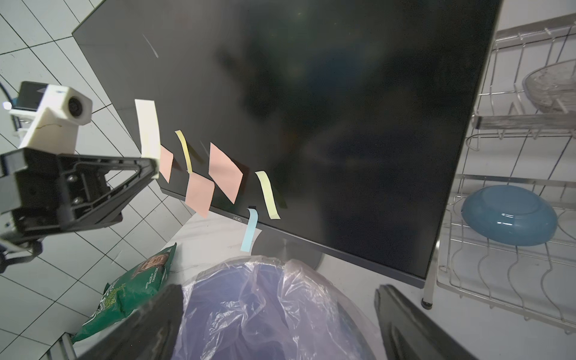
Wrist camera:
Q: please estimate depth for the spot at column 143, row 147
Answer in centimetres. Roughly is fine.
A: It's 21 centimetres away.
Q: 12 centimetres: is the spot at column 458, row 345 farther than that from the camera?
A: no
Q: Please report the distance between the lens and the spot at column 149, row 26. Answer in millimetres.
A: Its depth is about 255 millimetres.
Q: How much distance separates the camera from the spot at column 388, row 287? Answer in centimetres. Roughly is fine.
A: Roughly 9 centimetres.
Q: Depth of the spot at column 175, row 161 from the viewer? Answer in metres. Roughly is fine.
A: That's 0.41 metres.
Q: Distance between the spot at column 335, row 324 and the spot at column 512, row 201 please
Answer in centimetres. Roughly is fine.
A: Best guess: 42 centimetres.
